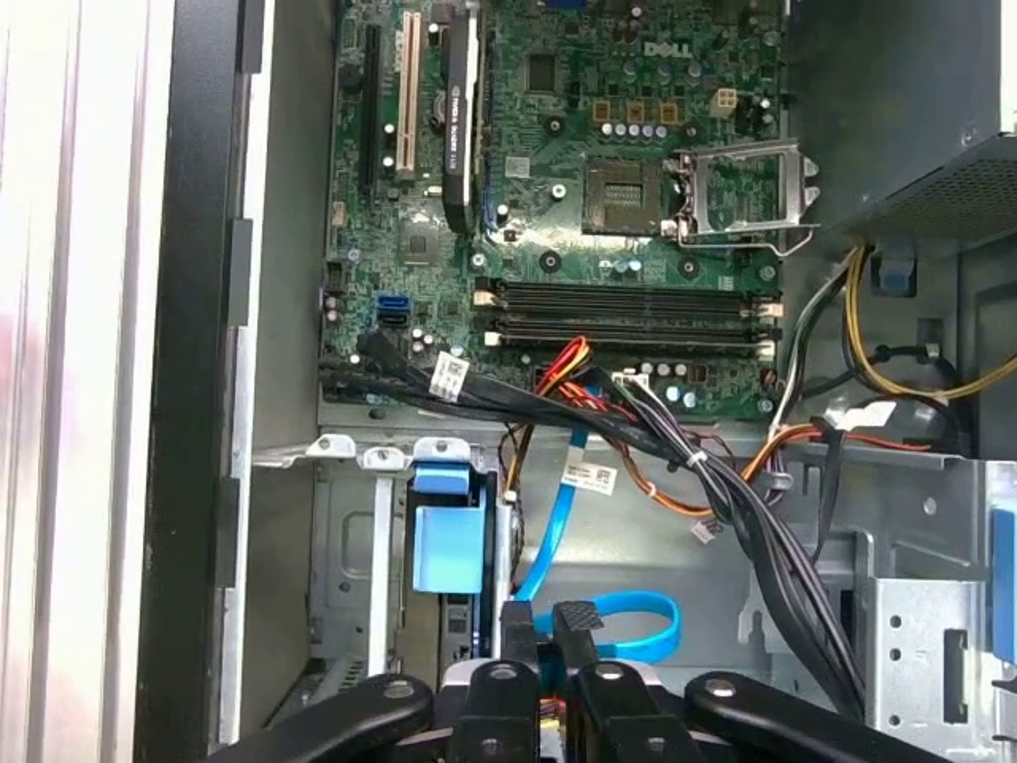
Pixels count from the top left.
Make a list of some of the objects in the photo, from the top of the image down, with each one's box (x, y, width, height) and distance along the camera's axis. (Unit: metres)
- green motherboard: [323, 0, 459, 420]; 0.345 m
- metal CPU socket bracket: [661, 138, 159, 120]; 0.342 m
- yellow cable: [845, 248, 172, 153]; 0.330 m
- black cable bundle: [321, 332, 543, 386]; 0.235 m
- blue plastic latch: [413, 463, 57, 33]; 0.191 m
- blue plastic latch: [413, 493, 73, 102]; 0.196 m
- blue plastic latch: [990, 509, 27, 154]; 0.190 m

